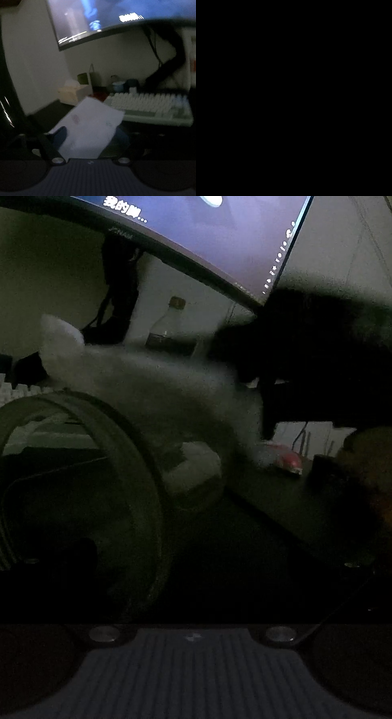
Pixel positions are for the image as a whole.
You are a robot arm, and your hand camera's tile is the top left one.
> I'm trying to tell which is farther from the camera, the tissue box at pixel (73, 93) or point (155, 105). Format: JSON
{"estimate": "tissue box at pixel (73, 93)"}
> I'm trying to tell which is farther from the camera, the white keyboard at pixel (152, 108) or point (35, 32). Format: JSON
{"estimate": "point (35, 32)"}
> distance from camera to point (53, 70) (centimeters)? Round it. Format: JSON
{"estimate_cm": 77}
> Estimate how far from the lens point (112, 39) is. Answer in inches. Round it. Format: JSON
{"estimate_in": 21}
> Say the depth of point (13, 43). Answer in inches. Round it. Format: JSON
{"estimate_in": 29}
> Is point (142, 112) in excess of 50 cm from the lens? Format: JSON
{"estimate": false}
